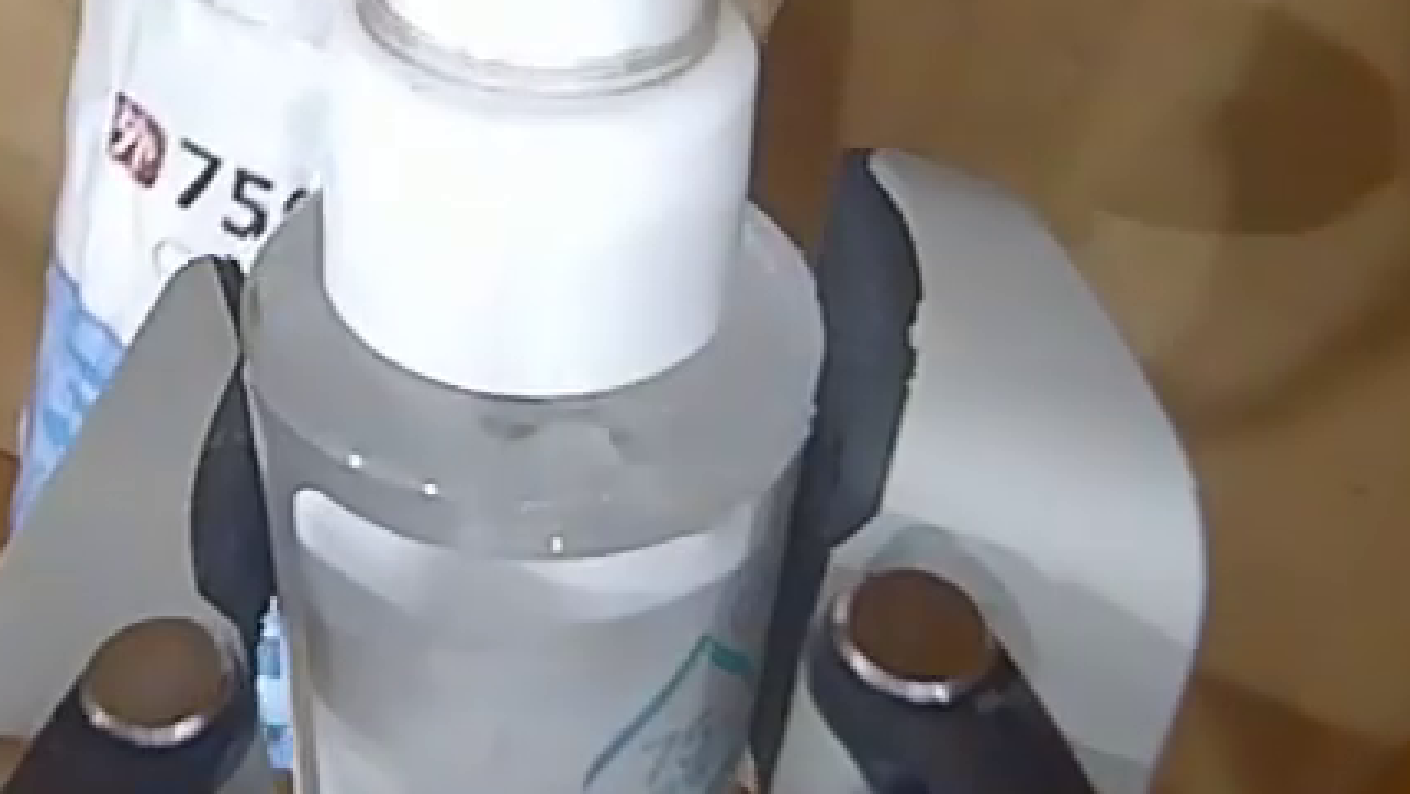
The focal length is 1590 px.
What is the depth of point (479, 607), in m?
0.095
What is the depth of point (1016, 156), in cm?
17.3
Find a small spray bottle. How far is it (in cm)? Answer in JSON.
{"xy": [528, 340], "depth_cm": 9.0}
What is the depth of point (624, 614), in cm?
9.4
